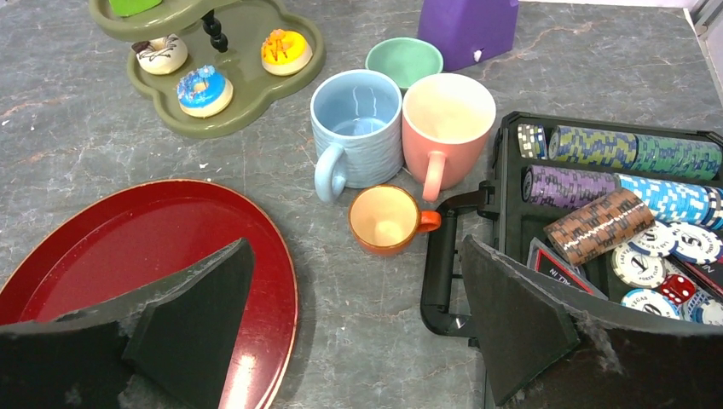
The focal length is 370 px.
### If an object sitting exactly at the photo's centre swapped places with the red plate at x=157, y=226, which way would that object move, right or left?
left

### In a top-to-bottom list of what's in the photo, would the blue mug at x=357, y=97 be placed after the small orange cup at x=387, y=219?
no

